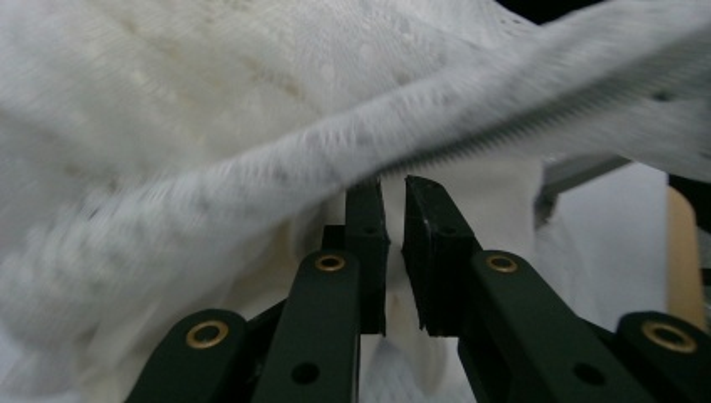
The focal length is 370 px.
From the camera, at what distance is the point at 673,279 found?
0.278 m

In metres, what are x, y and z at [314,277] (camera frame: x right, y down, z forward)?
(-0.008, 0.014, 0.069)

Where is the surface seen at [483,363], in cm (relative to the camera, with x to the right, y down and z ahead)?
(2.4, 3.1, 6.9)

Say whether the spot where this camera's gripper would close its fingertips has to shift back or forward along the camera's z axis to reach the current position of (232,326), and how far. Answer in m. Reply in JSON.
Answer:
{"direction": "back", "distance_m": 0.051}

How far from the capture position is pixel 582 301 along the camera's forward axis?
0.728 feet

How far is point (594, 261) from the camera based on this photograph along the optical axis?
244 millimetres

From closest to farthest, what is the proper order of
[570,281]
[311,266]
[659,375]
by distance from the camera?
[659,375] < [311,266] < [570,281]

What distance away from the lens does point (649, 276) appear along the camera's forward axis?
0.814 feet

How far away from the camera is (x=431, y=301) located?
82 mm

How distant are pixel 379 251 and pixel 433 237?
12 mm

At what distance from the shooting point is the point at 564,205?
0.267 metres

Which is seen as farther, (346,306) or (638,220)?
(638,220)

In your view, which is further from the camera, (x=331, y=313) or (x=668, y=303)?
(x=668, y=303)

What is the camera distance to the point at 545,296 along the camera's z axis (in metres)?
0.065

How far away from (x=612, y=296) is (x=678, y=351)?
0.211 meters

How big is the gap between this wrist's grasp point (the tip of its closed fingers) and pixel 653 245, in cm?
26.3

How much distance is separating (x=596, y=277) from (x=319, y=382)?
0.248 m

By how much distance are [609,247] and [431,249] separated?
0.237 metres

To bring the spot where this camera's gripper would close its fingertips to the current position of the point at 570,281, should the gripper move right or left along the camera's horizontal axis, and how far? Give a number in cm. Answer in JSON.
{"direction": "right", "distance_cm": 12.6}

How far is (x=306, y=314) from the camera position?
60mm

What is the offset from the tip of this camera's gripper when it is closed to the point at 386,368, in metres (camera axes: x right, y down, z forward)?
(0.004, 0.074, 0.054)

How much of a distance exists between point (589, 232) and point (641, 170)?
4.55 inches

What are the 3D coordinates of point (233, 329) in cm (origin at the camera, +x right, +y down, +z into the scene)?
(-2.0, 2.1, 6.0)

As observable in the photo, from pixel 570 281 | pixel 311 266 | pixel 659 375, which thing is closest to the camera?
pixel 659 375

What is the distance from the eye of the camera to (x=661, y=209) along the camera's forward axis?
29.5cm
